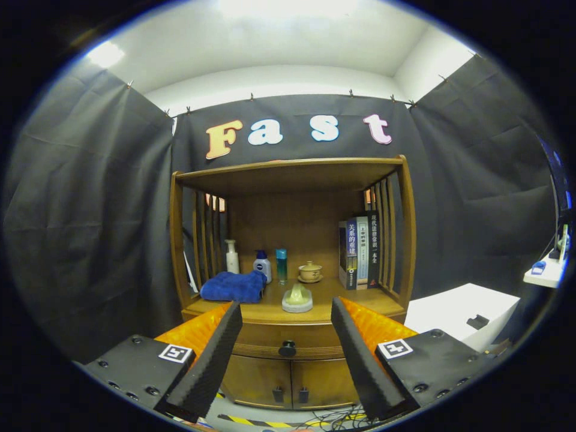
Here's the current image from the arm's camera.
Prompt: How far from the camera would you say the spot at <401, 119> is in mm? Leave out the unit.
Response: 1046

Prompt: distance the spot at <430, 191> and the spot at <258, 137>
(Unit: mm) Leave out the unit.
Response: 1183

Prompt: What's the camera's distance to the spot at <141, 312> in mm? Leave out the unit.
Response: 711

Prompt: how far behind the spot at <308, 282>, depth-wise, is the spot at <258, 137> in mm? Leave out the unit.
Response: 433

Prompt: For this photo, is the spot at <430, 191> or the spot at <325, 182> closer to the camera?
Response: spot at <325, 182>

